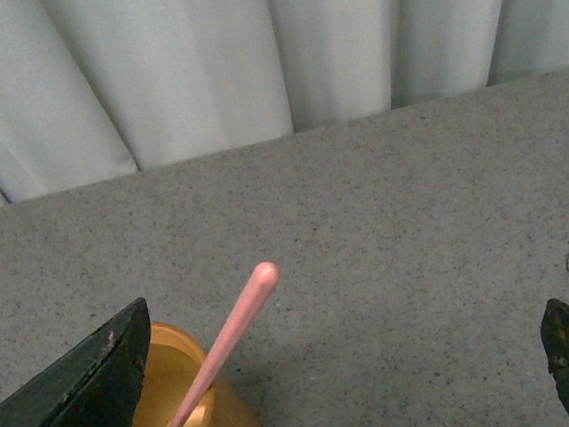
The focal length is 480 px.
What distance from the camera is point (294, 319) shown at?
36.0 cm

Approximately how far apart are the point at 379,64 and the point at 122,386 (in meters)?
0.428

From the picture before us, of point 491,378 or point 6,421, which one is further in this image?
point 491,378

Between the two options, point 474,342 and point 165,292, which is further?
point 165,292

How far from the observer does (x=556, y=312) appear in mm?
95

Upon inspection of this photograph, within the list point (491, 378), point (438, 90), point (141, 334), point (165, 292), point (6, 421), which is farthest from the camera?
point (438, 90)

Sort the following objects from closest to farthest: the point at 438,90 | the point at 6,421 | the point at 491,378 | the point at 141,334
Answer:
the point at 6,421 → the point at 141,334 → the point at 491,378 → the point at 438,90

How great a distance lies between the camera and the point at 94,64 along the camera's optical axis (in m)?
0.417

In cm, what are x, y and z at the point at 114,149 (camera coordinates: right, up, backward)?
(-16.5, 6.2, -46.8)

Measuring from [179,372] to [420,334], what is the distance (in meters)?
0.171

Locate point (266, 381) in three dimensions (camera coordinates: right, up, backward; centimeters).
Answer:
(-1.2, -11.7, -33.4)

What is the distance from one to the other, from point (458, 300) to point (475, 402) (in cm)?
7.3

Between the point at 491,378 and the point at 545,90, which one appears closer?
the point at 491,378

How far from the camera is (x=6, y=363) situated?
375 millimetres

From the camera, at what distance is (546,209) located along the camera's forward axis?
0.384 m

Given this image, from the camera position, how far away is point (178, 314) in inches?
14.85

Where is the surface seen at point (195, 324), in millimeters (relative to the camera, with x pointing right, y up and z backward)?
(-68, -85, -370)

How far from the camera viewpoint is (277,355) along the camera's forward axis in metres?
0.344

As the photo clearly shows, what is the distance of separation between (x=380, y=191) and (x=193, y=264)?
0.571ft

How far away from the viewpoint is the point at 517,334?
326 mm

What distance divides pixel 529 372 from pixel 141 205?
1.147ft

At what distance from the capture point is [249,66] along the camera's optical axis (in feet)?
1.400

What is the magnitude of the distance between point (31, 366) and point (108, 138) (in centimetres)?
20.9
